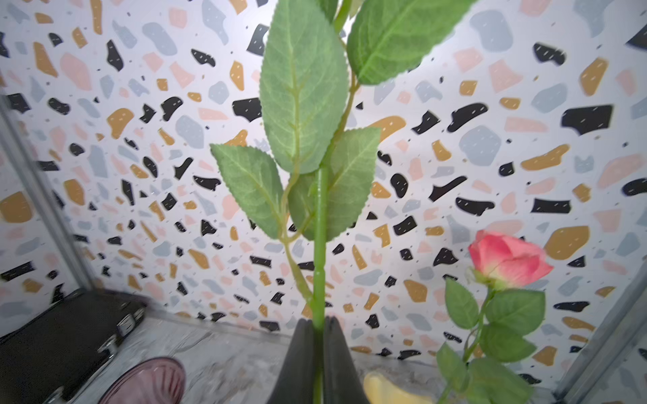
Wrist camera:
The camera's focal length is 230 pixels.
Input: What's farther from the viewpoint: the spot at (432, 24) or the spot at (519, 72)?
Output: The spot at (519, 72)
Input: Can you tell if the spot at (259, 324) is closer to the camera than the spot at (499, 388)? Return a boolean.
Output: False
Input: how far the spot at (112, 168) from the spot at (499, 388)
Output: About 0.715m
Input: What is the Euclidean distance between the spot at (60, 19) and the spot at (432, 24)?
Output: About 0.628m
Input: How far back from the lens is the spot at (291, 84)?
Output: About 0.075m
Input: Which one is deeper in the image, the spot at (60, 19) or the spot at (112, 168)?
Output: The spot at (112, 168)
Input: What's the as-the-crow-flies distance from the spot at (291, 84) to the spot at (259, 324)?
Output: About 0.654m
